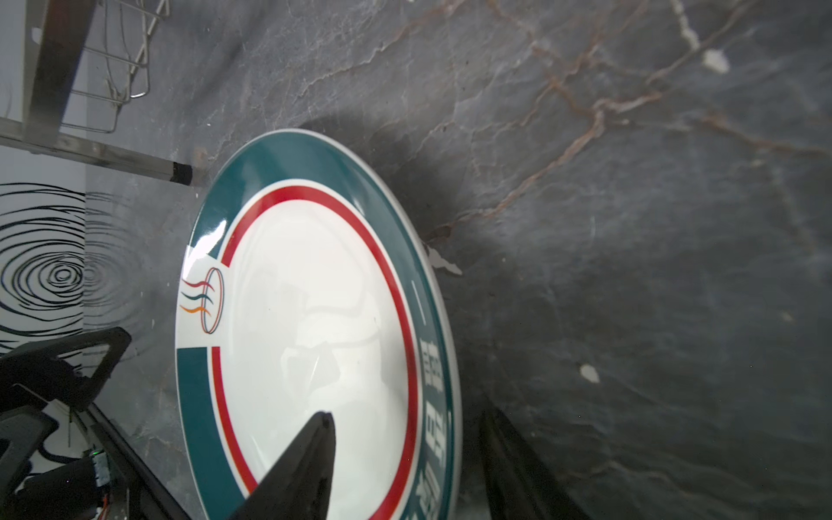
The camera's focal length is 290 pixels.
To be level with the round green-rimmed plate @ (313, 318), the gripper must still advance 5 centimetres.
The sideways and vertical offset from the gripper's axis to the round green-rimmed plate is 4 centimetres left and 0 centimetres up.
